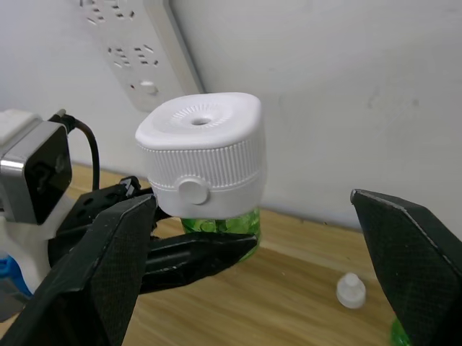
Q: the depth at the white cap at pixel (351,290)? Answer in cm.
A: 27 centimeters.
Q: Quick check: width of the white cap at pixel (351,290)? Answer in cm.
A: 3 centimeters.
